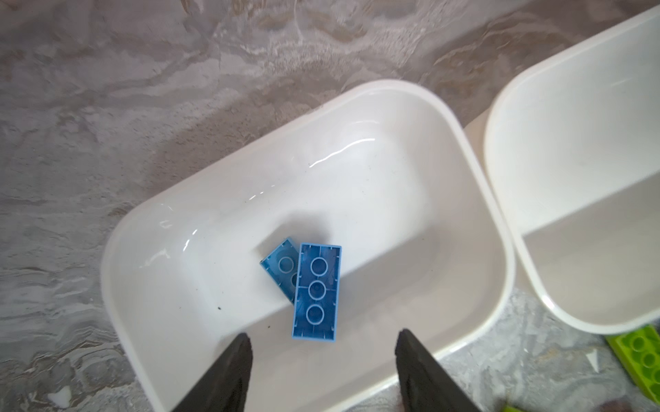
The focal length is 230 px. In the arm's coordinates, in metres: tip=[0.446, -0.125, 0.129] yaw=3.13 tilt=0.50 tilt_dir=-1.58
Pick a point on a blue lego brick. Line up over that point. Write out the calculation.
Blue lego brick: at (317, 289)
Spot straight below the gripper: (324, 287)
Error right in the picture ≈ -0.005 m
Error up in the picture ≈ -0.001 m
Picture right, in the arm's axes = (cos(yaw), sin(yaw)) = (cos(3.13), sin(3.13)) = (-1.000, 0.012)
Picture up, in the arm's axes = (-sin(yaw), cos(yaw)) = (-0.012, -1.000)
Move = error right × picture right + error up × picture up = -0.005 × (-1.000, 0.012) + (-0.001) × (-0.012, -1.000) = (0.005, 0.001) m
Goal = tip + move = (0.446, -0.125) + (0.005, 0.001) = (0.451, -0.124) m
Distance to move = √(0.005² + 0.001²) = 0.005 m
Lined up already (within 0.02 m)? 0.005 < 0.02, so yes
